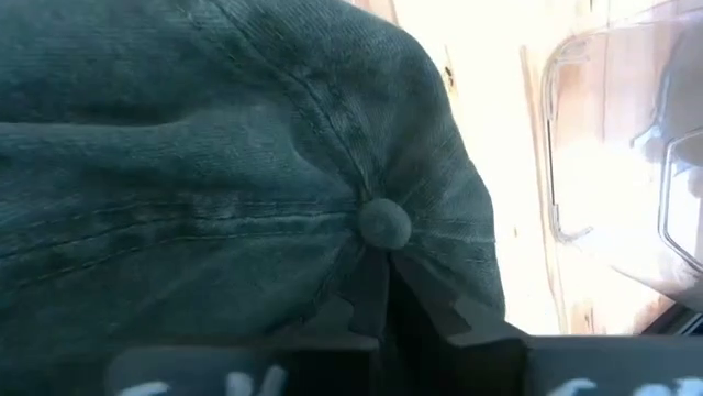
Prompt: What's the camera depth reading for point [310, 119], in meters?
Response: 0.117 m

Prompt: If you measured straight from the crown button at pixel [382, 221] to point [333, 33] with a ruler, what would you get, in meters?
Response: 0.061 m

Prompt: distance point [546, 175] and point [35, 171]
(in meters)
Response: 0.267 m

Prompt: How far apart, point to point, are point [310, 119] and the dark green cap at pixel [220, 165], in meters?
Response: 0.032 m

